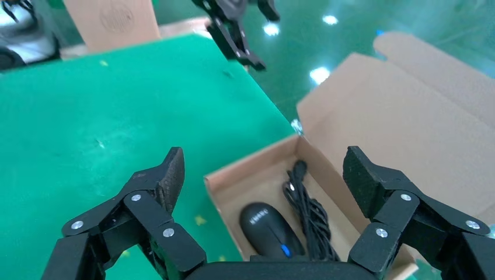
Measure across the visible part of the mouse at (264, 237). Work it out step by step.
Physical size: about 5.7 cm
Edges: (252, 246), (286, 222)
Apparent size = sqrt((286 - 252)^2 + (246 - 222)^2) = 42 px
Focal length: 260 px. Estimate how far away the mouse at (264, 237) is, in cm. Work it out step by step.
Distance = focal length * physical size / apparent size = 260 * 5.7 / 42 = 35.3 cm
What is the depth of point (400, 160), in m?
0.317
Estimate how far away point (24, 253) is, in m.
0.324
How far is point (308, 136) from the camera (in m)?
0.381
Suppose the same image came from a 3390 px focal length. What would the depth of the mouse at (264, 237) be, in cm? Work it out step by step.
Distance = focal length * physical size / apparent size = 3390 * 5.7 / 42 = 460.1 cm
